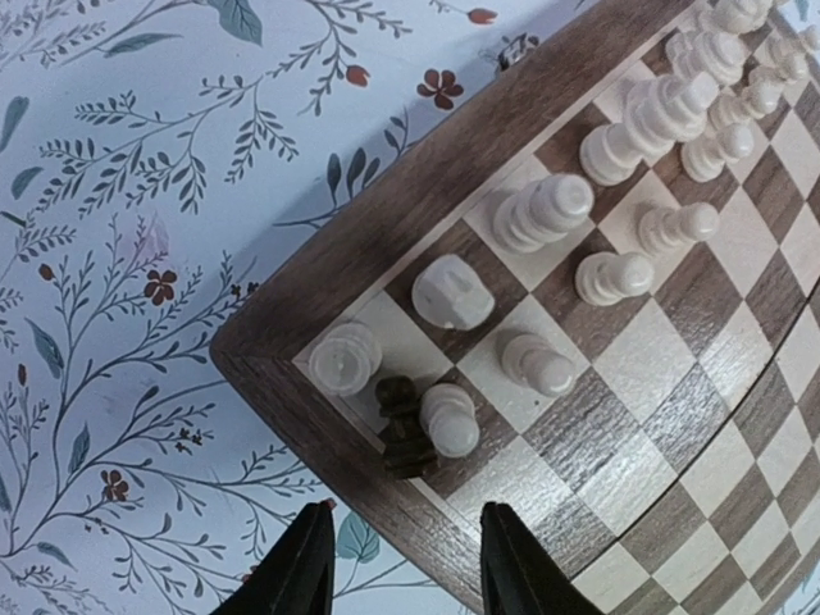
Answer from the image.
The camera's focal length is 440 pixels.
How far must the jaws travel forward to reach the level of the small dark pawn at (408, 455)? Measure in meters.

Still 0.02 m.

